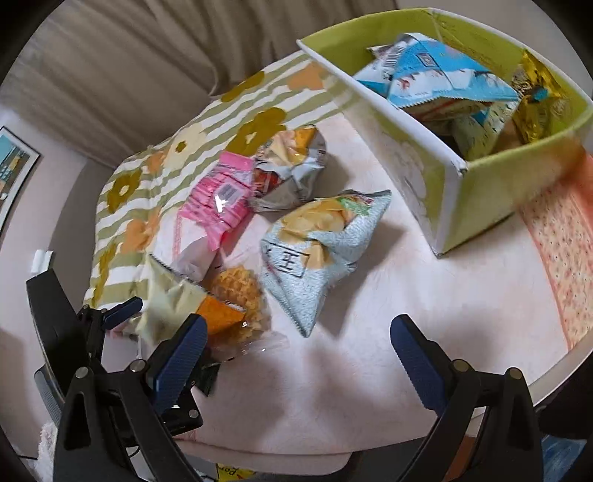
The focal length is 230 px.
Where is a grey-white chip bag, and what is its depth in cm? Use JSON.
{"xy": [319, 252], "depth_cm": 16.6}
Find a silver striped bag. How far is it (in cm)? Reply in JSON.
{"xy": [289, 167], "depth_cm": 20.3}
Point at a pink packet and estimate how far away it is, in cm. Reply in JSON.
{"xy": [215, 197], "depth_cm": 27.5}
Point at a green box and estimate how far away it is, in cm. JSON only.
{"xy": [482, 178], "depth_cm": 8.1}
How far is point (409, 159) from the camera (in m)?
0.124
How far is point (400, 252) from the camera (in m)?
0.198
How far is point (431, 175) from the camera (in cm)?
10.5
